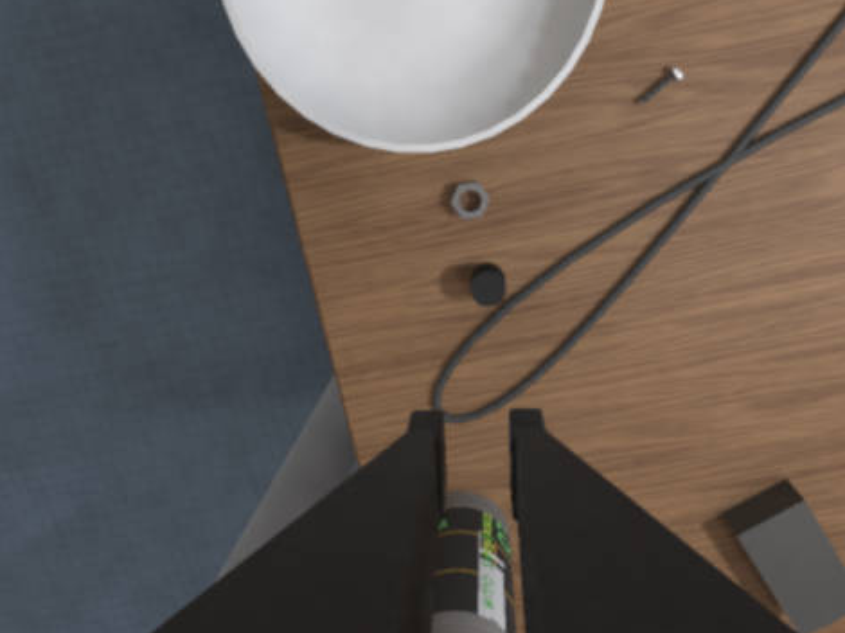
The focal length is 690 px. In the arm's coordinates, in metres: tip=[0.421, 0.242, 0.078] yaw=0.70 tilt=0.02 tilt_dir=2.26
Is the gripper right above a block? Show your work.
Block: at (795, 558)
Where the gripper would land: (480, 283)
Gap right in the image ≈ 0.156 m
Gap up in the image ≈ -0.147 m
Image right, in the arm's axes = (cos(yaw), sin(yaw)) = (cos(0.70), sin(0.70)) = (0.765, 0.644)
Image up, in the arm's axes = (-sin(yaw), cos(yaw)) = (-0.644, 0.765)
Move = gap right × image right + gap up × image up = 0.156 × (0.765, 0.644) + (-0.147) × (-0.644, 0.765) = (0.214, -0.012) m
New position = tip + move = (0.421, 0.242) + (0.214, -0.012) = (0.635, 0.230) m
Distance to move = √(0.214² + (-0.012)²) = 0.214 m
Lined up (within 0.02 m)? 0.214 ≥ 0.02, so no
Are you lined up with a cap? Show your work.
Cap: at (488, 285)
Where the gripper would land: (480, 283)
Gap right in the image ≈ 0.004 m
Gap up in the image ≈ -0.002 m
Image right, in the arm's axes = (cos(yaw), sin(yaw)) = (cos(0.70), sin(0.70)) = (0.765, 0.644)
Image up, in the arm's axes = (-sin(yaw), cos(yaw)) = (-0.644, 0.765)
Move = gap right × image right + gap up × image up = 0.004 × (0.765, 0.644) + (-0.002) × (-0.644, 0.765) = (0.004, 0.001) m
New position = tip + move = (0.421, 0.242) + (0.004, 0.001) = (0.425, 0.243) m
Distance to move = √(0.004² + 0.001²) = 0.004 m
Lined up (within 0.02 m)? 0.004 < 0.02, so yes
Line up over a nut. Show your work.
Nut: at (464, 211)
Where the gripper would land: (480, 283)
Gap right in the image ≈ -0.006 m
Gap up in the image ≈ 0.031 m
Image right, in the arm's axes = (cos(yaw), sin(yaw)) = (cos(0.70), sin(0.70)) = (0.765, 0.644)
Image up, in the arm's axes = (-sin(yaw), cos(yaw)) = (-0.644, 0.765)
Move = gap right × image right + gap up × image up = -0.006 × (0.765, 0.644) + 0.031 × (-0.644, 0.765) = (-0.025, 0.020) m
New position = tip + move = (0.421, 0.242) + (-0.025, 0.020) = (0.396, 0.262) m
Distance to move = √((-0.025)² + 0.020²) = 0.032 m
Lined up already (within 0.02 m)? 0.032 ≥ 0.02, so no
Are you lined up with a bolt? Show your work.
Bolt: at (664, 83)
Where the gripper would land: (480, 283)
Gap right in the image ≈ 0.086 m
Gap up in the image ≈ 0.087 m
Image right, in the arm's axes = (cos(yaw), sin(yaw)) = (cos(0.70), sin(0.70)) = (0.765, 0.644)
Image up, in the arm's axes = (-sin(yaw), cos(yaw)) = (-0.644, 0.765)
Move = gap right × image right + gap up × image up = 0.086 × (0.765, 0.644) + 0.087 × (-0.644, 0.765) = (0.010, 0.122) m
New position = tip + move = (0.421, 0.242) + (0.010, 0.122) = (0.431, 0.364) m
Distance to move = √(0.010² + 0.122²) = 0.122 m
Lined up (within 0.02 m)? 0.122 ≥ 0.02, so no
